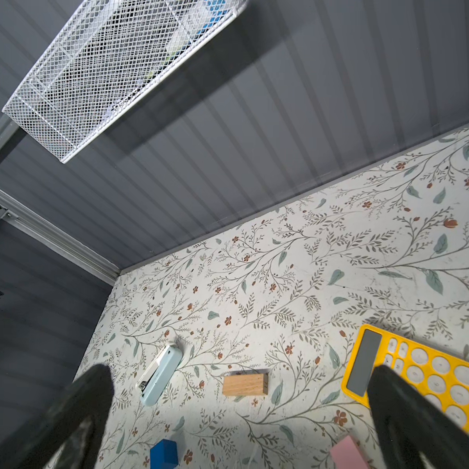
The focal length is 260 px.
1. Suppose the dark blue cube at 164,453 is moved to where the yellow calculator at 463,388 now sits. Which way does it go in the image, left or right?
Right.
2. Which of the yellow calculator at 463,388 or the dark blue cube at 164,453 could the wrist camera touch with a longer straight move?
The dark blue cube.
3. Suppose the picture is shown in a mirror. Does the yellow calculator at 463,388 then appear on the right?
No.
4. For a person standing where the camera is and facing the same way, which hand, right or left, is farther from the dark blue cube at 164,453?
Right.
